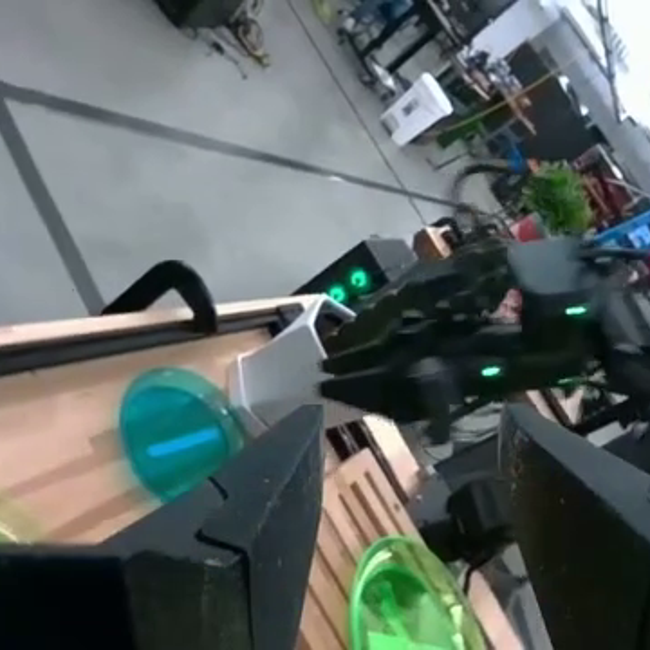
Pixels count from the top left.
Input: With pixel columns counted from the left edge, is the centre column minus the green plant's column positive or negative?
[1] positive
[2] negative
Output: 2
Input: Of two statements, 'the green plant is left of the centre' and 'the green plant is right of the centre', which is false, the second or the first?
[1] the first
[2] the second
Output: 1
